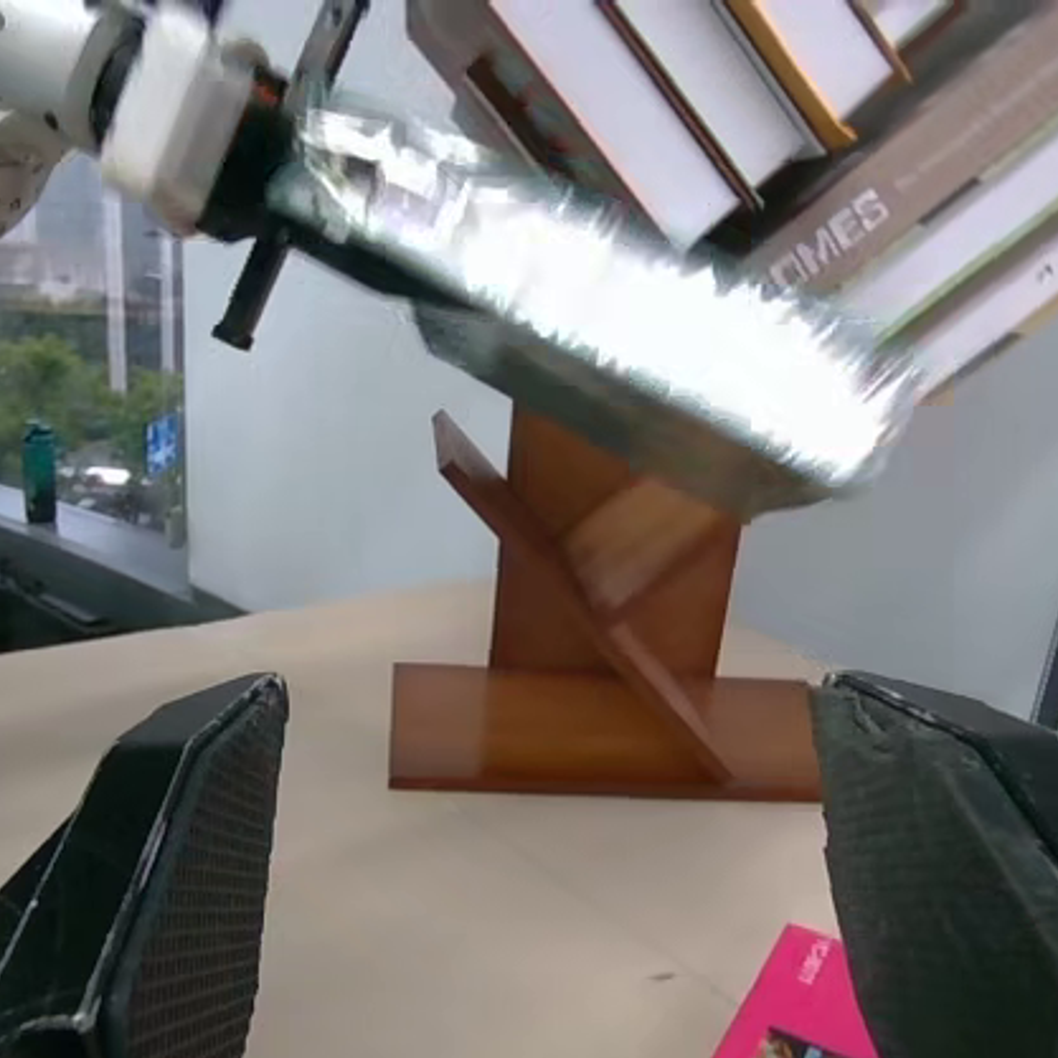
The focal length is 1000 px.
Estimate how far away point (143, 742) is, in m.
0.079
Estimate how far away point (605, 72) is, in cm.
36.3
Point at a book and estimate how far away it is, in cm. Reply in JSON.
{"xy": [1033, 77], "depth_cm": 41.2}
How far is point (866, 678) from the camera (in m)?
0.095
